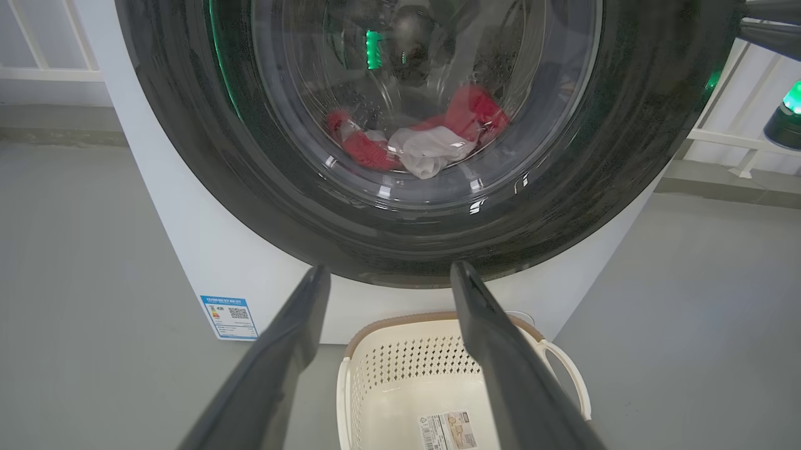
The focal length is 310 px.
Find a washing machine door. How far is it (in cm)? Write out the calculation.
Location: (625, 157)
Endpoints: (172, 144), (679, 144)
Span in the image = 679 − 172 = 507 px
Actual span ≈ 45.7 cm
Depth = focal length × actual span ÷ span in the image = 310 × 45.7 ÷ 507 = 27.9 cm
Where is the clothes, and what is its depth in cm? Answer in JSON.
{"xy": [367, 150], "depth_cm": 40.2}
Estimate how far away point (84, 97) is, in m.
0.985
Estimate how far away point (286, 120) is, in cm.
31.1
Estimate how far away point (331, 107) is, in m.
0.384
